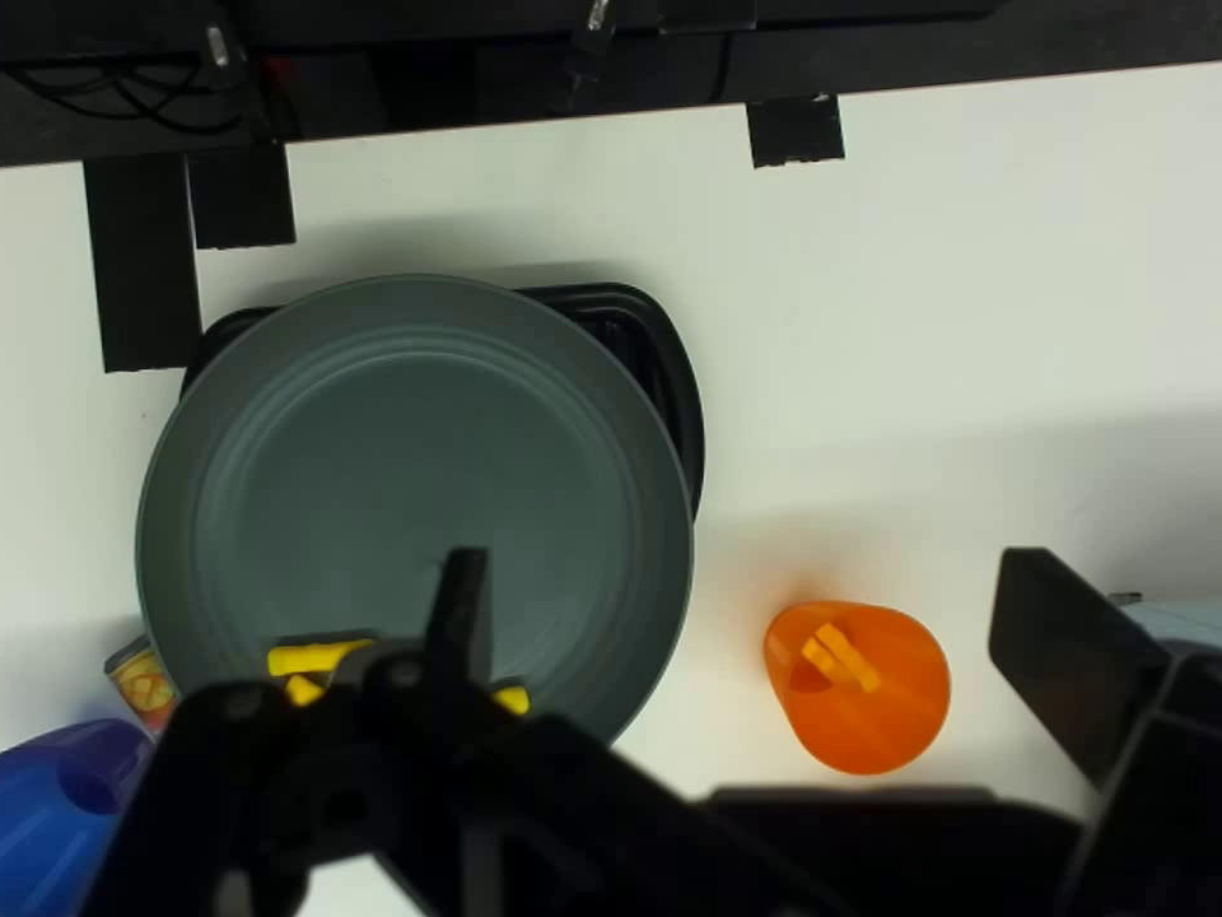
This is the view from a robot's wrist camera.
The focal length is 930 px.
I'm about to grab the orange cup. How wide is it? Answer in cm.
about 7.7 cm

